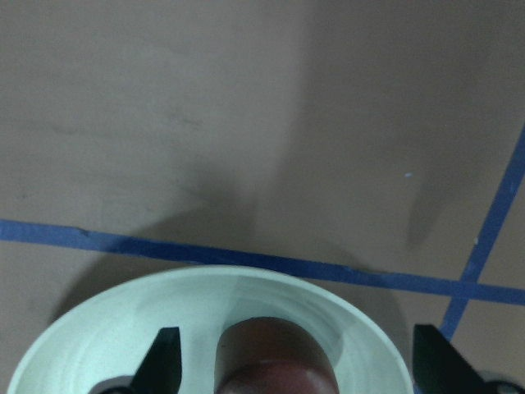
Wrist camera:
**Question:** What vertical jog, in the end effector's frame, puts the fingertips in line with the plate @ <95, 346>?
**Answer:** The plate @ <95, 346> is 0.7 in down.

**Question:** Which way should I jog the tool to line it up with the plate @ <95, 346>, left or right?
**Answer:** For the plate @ <95, 346>, it's left.

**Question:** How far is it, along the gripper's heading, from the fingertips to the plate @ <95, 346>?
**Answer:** 1.0 in forward.

